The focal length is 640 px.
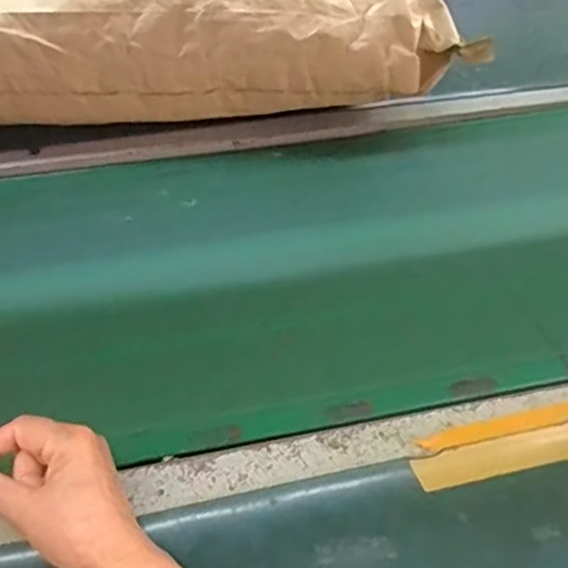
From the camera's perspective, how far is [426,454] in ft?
1.643

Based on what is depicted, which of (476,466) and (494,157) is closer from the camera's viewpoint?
(476,466)

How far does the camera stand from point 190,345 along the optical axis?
1.873ft

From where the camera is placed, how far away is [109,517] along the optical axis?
0.392 meters

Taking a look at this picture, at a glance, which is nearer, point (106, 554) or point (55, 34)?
point (106, 554)

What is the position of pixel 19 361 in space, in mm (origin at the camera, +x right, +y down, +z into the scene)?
(-233, 68, 555)

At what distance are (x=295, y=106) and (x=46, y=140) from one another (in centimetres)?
31.4

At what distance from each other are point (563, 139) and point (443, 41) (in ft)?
0.655

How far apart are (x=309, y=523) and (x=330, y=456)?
0.055 m

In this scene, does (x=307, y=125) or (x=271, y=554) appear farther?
(x=307, y=125)

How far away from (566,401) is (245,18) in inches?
19.81

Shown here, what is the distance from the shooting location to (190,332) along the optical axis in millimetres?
582

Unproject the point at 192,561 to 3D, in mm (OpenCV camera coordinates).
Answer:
(-61, 183, 436)

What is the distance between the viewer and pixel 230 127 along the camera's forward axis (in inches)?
32.13

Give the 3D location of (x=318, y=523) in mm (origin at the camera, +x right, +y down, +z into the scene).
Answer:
(22, 163, 459)

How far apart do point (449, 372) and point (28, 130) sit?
1.878 ft

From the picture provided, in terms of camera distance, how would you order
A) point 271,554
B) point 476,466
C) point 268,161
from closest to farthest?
point 271,554, point 476,466, point 268,161

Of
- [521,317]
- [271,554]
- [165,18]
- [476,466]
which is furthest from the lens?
[165,18]

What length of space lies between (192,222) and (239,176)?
10.0 centimetres

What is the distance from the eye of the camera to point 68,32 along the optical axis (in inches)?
27.18

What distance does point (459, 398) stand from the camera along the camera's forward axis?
0.545m

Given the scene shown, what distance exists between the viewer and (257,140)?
0.808 metres

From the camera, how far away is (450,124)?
2.744 feet
